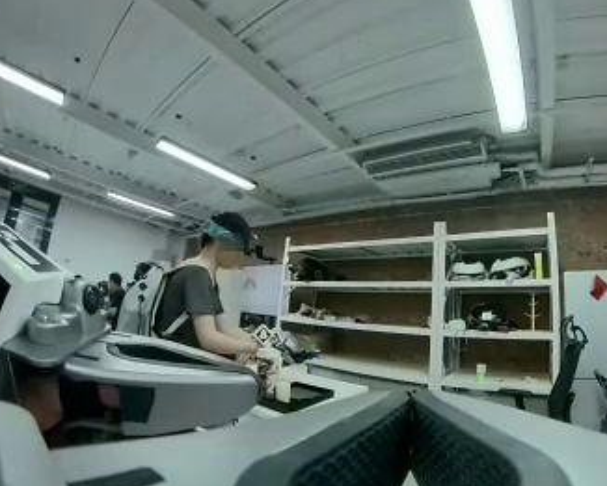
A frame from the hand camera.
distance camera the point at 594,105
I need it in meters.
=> 1.3 m.
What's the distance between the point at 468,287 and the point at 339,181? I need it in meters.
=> 2.4 m.
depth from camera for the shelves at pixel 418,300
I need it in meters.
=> 2.9 m.
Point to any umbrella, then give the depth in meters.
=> Not in this picture.
